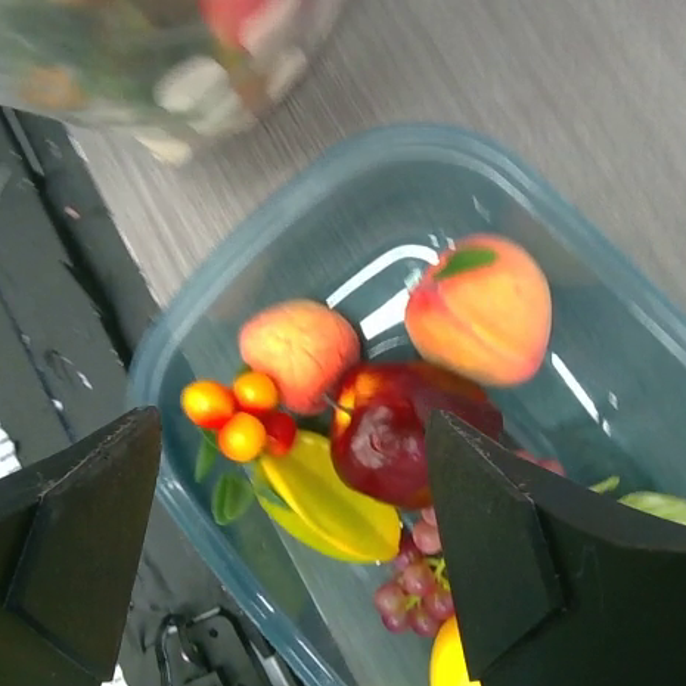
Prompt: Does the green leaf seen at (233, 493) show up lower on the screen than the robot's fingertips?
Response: Yes.

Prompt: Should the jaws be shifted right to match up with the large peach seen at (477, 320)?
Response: Yes

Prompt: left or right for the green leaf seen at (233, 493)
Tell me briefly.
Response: Confirmed: left.

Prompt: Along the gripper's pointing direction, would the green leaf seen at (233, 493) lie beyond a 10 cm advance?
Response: No

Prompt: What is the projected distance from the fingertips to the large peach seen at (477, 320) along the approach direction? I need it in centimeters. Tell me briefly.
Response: The large peach seen at (477, 320) is 11.0 cm ahead.

